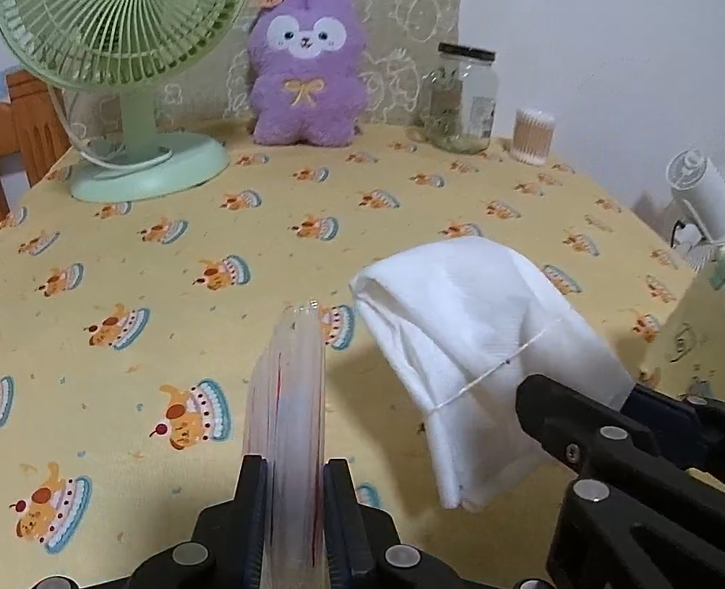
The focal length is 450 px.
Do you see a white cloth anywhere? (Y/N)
Y
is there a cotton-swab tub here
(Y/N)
Y
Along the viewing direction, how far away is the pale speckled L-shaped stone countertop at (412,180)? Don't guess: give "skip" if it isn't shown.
skip
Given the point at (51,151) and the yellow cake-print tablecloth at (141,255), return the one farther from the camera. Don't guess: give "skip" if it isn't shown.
the point at (51,151)
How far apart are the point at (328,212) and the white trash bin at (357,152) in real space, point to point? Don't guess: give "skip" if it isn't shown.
skip
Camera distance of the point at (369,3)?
0.513 m
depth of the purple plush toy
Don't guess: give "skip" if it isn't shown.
0.459 m
